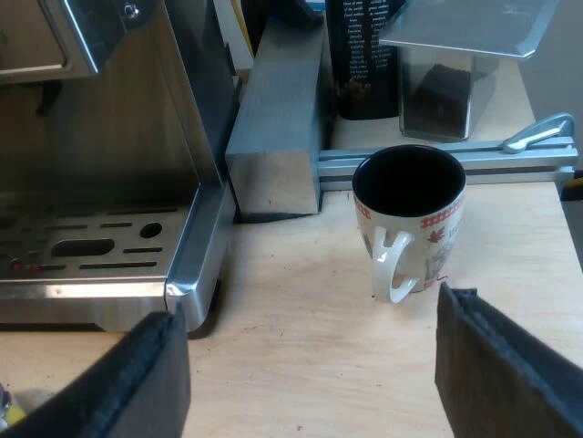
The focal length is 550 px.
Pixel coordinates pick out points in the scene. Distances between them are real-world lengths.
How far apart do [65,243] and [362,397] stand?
0.933 ft

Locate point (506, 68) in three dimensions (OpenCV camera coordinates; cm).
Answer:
(25.1, -19.3, 67.9)

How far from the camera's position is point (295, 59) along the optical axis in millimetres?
608

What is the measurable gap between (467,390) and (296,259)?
1.328 feet

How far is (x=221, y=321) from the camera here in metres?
0.469

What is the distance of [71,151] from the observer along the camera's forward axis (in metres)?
0.504

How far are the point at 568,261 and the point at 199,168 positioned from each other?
0.325 m

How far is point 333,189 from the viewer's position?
56.3 centimetres

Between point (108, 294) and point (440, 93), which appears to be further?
point (440, 93)

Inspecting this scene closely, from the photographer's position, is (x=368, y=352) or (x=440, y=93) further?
(x=440, y=93)

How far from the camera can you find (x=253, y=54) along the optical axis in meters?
0.729

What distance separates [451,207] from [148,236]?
259 mm

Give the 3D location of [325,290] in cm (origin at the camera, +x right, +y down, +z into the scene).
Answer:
(2.2, 5.3, 47.6)

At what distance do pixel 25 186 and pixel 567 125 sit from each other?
1.701 feet

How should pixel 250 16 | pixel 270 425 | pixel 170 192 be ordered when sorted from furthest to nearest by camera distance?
pixel 250 16 > pixel 170 192 > pixel 270 425

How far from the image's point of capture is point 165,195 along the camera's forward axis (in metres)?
0.511

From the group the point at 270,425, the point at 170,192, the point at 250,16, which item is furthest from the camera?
the point at 250,16

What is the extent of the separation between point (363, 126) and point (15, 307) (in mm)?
397

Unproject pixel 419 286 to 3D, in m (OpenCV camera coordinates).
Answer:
(0.097, 0.047, 0.450)

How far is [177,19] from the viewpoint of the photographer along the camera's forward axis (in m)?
0.429

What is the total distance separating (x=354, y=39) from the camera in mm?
577

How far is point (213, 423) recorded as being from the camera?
0.403 m

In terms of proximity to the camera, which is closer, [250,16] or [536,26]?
[536,26]
